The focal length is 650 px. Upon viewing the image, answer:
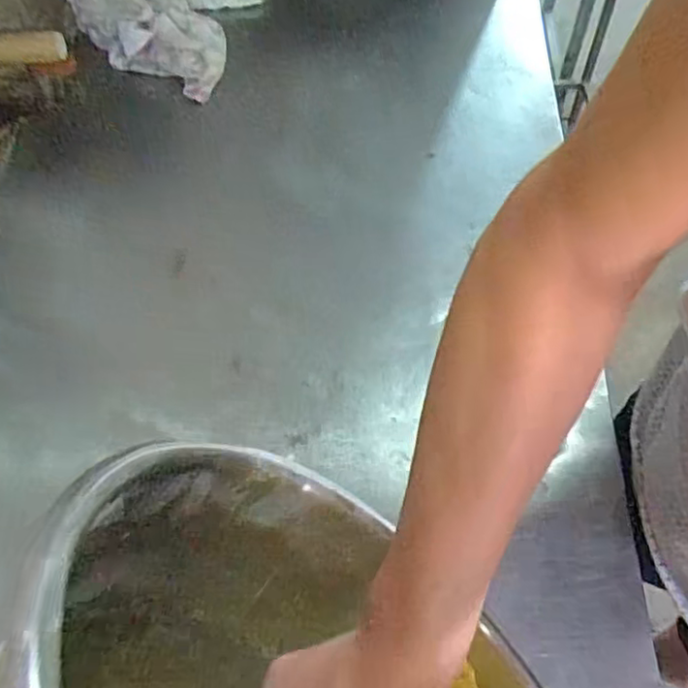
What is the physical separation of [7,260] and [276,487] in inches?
21.43

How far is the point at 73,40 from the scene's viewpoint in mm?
824

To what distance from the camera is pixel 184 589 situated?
1.538ft

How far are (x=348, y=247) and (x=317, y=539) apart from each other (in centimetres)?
35.4

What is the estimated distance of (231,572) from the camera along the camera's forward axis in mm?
477

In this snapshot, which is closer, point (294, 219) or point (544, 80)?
point (294, 219)

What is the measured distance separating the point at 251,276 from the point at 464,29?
58.2 cm

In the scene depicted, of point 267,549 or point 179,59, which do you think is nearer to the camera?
point 267,549

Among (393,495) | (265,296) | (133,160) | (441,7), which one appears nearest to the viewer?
(393,495)

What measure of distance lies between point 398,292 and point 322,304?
0.084 metres

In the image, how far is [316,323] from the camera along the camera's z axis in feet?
2.261

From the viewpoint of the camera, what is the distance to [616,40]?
1.917m

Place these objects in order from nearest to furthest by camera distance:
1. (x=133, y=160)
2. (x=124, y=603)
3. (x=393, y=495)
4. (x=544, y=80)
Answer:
(x=124, y=603) < (x=393, y=495) < (x=133, y=160) < (x=544, y=80)

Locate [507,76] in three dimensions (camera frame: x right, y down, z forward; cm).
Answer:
(22.0, -36.1, 84.8)

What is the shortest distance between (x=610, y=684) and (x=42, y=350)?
73.3 centimetres

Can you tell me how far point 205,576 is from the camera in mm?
469

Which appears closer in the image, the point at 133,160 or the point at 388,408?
the point at 388,408

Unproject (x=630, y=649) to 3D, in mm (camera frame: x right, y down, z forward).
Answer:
(242, 258, 547)

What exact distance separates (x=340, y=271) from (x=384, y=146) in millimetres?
214

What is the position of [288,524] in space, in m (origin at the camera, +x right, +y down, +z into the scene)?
(-0.039, 0.128, 0.473)

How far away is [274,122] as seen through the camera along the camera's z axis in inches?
33.61

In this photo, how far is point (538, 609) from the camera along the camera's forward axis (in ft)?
1.837

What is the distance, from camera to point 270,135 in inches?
33.09
